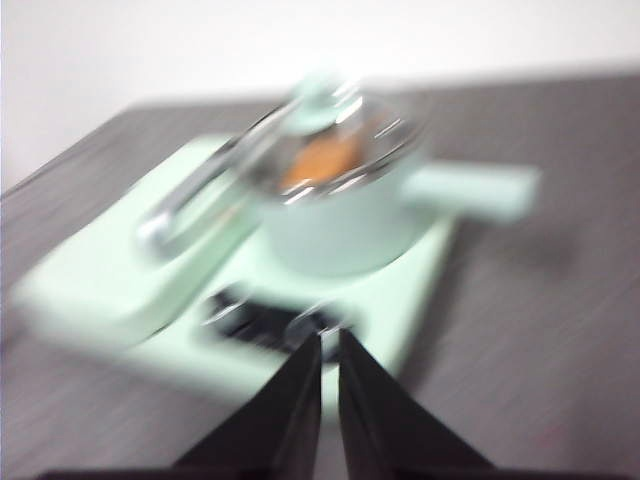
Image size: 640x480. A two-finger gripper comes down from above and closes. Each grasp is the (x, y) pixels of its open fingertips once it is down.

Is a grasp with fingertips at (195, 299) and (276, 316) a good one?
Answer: Yes

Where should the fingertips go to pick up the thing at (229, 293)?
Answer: [[204, 329], [259, 289]]

